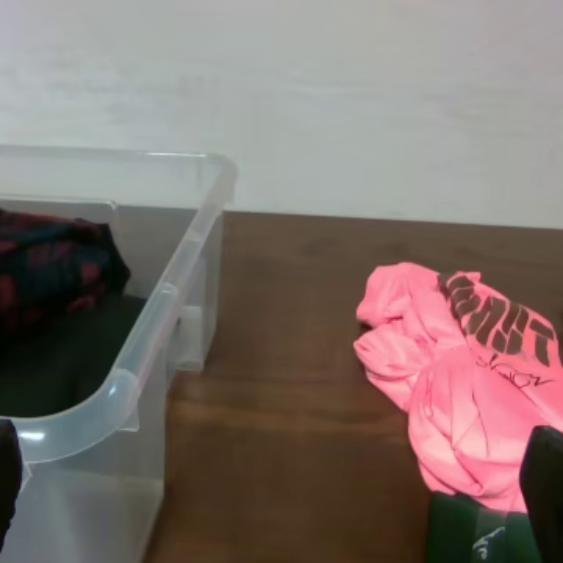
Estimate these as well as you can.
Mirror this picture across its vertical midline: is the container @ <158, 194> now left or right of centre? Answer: right
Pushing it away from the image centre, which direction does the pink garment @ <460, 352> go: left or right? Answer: right
